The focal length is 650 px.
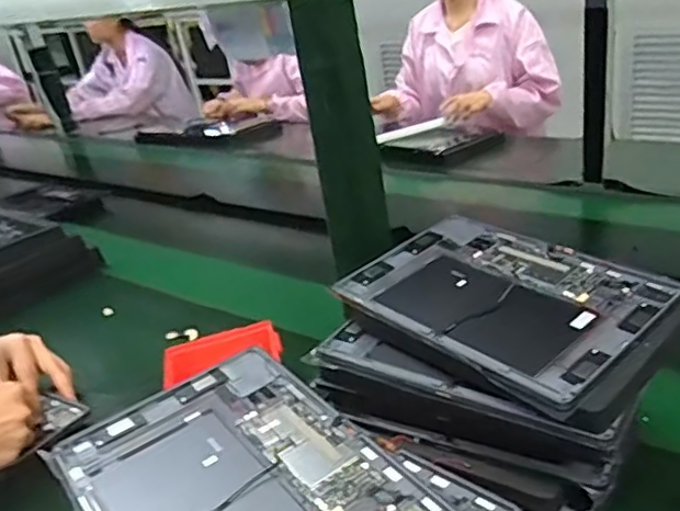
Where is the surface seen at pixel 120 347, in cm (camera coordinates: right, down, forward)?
(-29.7, 12.8, 93.1)

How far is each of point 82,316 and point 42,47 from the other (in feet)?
5.195

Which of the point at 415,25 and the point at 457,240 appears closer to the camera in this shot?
the point at 457,240

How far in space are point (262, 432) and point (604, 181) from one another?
89.9 cm

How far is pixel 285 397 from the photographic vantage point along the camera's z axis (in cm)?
50.0

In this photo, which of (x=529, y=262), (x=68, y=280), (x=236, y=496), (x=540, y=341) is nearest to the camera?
(x=236, y=496)

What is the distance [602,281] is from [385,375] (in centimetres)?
19.8

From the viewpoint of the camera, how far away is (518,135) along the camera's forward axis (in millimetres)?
1620

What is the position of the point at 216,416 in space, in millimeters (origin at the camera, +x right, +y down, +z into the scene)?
(-91, 122, 498)

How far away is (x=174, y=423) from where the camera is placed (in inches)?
19.65

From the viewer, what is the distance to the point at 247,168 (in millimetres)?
1983

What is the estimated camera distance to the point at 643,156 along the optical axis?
3.598ft

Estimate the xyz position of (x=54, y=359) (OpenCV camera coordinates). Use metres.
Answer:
(-0.331, 0.124, 0.805)

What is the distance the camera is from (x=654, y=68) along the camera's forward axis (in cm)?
214.7

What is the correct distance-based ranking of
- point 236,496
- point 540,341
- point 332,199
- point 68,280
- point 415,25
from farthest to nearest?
point 415,25, point 68,280, point 332,199, point 540,341, point 236,496

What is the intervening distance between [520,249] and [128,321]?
2.047 feet

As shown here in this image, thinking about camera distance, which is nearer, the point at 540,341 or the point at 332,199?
the point at 540,341

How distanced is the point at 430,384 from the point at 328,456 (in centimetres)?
10.2

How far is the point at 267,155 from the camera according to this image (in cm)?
193.3

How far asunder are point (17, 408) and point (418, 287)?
15.83 inches

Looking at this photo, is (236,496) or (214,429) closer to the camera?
(236,496)

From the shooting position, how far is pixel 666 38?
200.8 centimetres

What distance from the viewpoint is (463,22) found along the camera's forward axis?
5.612 feet
